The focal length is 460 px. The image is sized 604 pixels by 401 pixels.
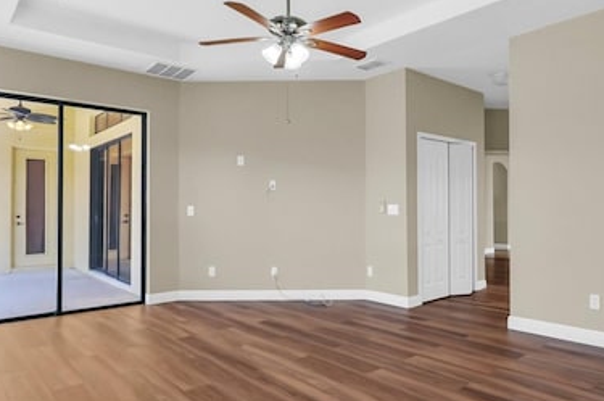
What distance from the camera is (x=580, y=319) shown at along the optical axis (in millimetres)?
3802

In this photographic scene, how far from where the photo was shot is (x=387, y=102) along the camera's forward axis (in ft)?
18.6

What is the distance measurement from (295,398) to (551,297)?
2587mm

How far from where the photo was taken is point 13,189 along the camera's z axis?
5.84 m

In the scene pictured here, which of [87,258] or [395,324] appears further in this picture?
[87,258]

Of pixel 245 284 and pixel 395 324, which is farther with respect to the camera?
pixel 245 284

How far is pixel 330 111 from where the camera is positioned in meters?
6.07

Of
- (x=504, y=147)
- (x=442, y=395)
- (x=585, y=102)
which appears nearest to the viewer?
(x=442, y=395)

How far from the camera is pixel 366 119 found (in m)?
6.00

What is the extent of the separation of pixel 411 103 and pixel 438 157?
89cm

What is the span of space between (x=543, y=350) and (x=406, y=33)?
3150mm

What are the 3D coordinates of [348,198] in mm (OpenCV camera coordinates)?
(647, -24, 6028)

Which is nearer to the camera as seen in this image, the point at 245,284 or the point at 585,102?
the point at 585,102

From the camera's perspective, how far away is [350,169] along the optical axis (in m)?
6.03

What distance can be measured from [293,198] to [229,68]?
1.78 meters

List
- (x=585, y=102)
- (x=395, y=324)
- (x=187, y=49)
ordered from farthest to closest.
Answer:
(x=187, y=49) → (x=395, y=324) → (x=585, y=102)

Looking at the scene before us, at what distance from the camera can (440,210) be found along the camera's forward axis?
19.5ft

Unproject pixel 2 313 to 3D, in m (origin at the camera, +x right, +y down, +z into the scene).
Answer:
(-3.16, 1.21, 5.47)

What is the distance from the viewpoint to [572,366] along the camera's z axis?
3.27m

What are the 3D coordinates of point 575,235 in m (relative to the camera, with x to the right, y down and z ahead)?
(2.47, 0.32, 3.84)

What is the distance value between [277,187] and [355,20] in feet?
11.0

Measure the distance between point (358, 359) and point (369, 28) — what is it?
3295 mm

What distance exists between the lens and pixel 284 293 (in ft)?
19.9
